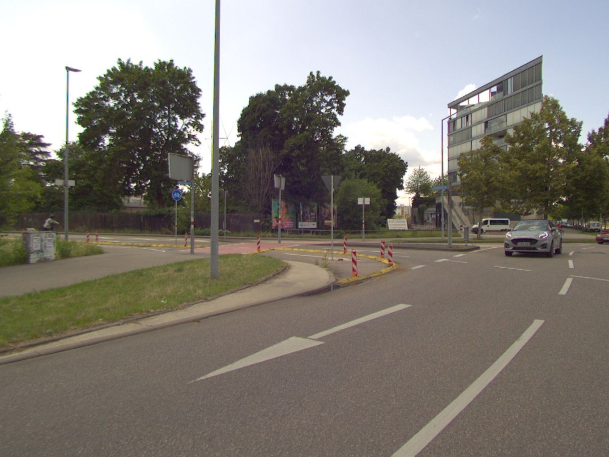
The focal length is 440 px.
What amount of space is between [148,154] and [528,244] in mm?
51122

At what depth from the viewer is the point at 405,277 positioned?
11.8m

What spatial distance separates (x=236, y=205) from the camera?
48.3 meters

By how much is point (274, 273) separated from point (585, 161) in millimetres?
39346

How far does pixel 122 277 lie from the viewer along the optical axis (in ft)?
38.0

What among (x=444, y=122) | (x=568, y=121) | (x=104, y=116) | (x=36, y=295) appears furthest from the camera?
(x=104, y=116)

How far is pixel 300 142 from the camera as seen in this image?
132ft

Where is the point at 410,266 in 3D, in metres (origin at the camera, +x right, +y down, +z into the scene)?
(3.42, 1.19, 14.55)

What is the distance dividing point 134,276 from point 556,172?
3884 centimetres

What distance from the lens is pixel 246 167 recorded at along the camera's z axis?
41.2 meters

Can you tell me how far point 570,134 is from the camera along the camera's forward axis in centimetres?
4095

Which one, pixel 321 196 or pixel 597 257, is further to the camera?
pixel 321 196

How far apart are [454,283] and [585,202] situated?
3720cm

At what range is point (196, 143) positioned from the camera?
58147 mm

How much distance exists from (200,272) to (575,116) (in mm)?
42666

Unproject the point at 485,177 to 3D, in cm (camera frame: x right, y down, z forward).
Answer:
(1522, -410, 3760)

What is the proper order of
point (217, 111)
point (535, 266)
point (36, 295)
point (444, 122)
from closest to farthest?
point (36, 295) < point (217, 111) < point (535, 266) < point (444, 122)

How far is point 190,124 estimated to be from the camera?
56972 mm

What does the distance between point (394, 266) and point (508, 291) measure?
199 inches

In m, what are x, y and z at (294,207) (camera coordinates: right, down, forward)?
(-1.05, -2.01, 43.61)

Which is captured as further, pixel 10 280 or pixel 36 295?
pixel 10 280

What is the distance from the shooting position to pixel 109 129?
51.6 meters

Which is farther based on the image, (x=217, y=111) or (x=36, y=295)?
(x=217, y=111)
